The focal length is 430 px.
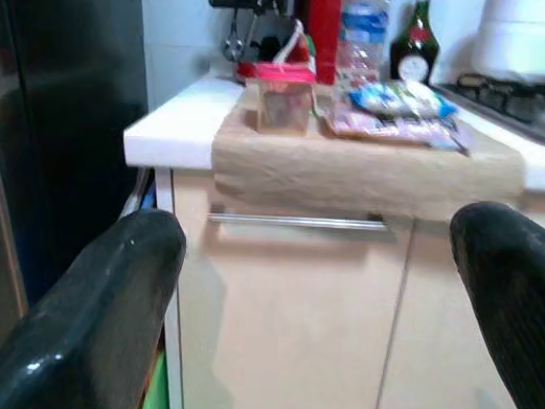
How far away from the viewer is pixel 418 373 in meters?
0.599

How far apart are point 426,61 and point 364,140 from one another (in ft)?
1.521

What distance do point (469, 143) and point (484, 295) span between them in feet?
1.352

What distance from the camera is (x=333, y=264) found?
522 millimetres

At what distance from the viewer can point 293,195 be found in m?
0.460

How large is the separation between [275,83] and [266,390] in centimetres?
42.6

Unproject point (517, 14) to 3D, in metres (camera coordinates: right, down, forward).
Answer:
(0.410, -0.319, 0.689)

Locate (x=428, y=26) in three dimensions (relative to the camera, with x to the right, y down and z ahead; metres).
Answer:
(0.303, -0.346, 0.808)

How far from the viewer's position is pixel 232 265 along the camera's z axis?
1.710ft

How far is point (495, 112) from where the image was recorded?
62.5 cm

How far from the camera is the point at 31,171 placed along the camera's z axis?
1.587 ft

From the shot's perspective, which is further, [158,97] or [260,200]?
[158,97]

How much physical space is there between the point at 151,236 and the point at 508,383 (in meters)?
0.071

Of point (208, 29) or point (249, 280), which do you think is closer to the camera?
point (249, 280)

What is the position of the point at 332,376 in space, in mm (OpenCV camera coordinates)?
(83, 239, 601)

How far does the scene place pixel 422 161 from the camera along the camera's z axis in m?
0.439

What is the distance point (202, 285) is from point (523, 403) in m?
0.483

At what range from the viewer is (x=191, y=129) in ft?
1.571

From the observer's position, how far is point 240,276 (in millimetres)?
529

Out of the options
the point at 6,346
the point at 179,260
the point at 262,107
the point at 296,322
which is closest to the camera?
the point at 6,346

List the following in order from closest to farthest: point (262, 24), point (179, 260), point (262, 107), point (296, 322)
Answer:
point (179, 260) → point (262, 107) → point (296, 322) → point (262, 24)

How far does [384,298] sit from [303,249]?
5.04 inches

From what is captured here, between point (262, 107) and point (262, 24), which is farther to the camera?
point (262, 24)
